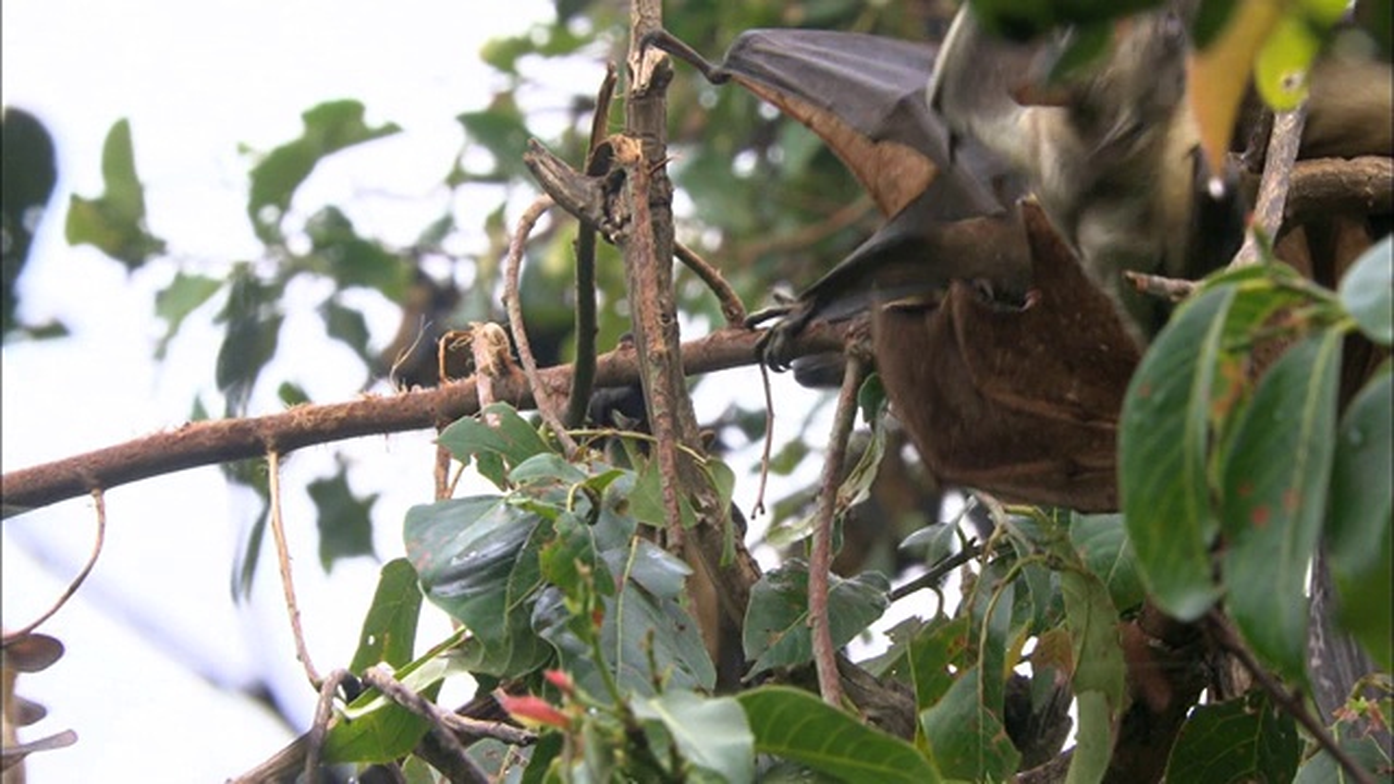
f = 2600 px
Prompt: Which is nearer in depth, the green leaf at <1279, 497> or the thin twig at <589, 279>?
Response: green leaf

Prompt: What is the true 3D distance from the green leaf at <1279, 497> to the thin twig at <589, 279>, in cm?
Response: 44.4

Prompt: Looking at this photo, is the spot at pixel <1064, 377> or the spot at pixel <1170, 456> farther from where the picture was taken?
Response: spot at pixel <1064, 377>

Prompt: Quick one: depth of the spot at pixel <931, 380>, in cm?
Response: 98.0

